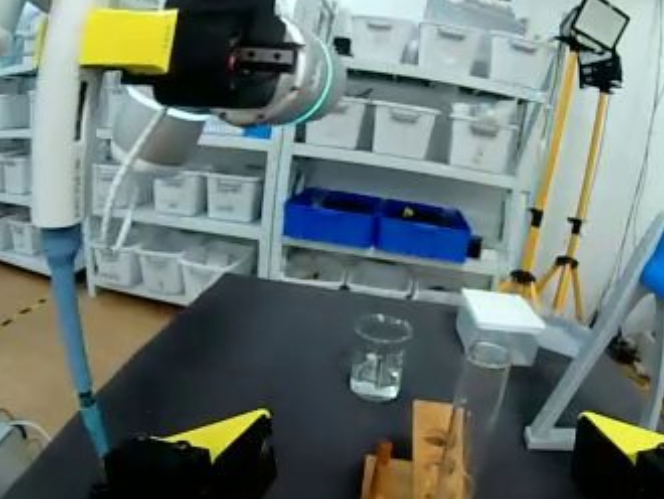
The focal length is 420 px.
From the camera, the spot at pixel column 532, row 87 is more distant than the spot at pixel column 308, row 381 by 3.8 ft.
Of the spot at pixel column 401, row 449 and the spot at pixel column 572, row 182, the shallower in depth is the spot at pixel column 401, row 449.
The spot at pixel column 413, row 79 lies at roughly 6.5 ft from the camera.
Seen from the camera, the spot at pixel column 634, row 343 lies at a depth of 7.2 ft.
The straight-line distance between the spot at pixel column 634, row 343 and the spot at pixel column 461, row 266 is 4.9 ft.
